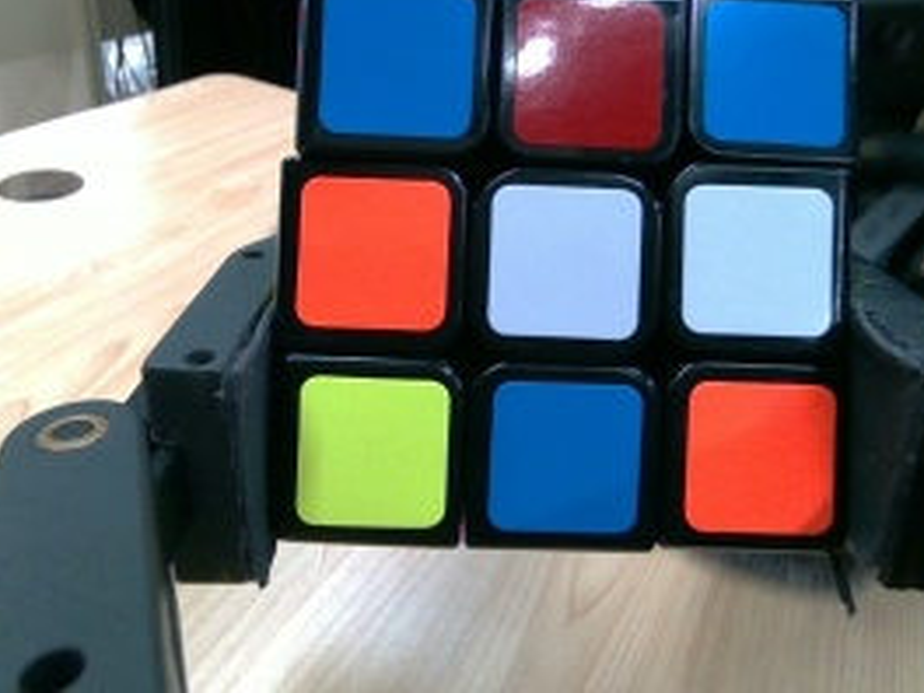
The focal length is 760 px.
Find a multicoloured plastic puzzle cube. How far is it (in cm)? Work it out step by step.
Position in the image: (558, 355)
Edges: (282, 252), (845, 272)
Span in the image = √((845 − 282)² + (272 − 252)²) = 563 px
Physical span ≈ 6.2 cm
Depth = focal length × physical span ÷ span in the image = 760 × 6.2 ÷ 563 = 8.4 cm
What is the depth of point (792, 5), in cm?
8.2
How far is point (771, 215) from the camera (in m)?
0.083
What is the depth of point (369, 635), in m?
0.227
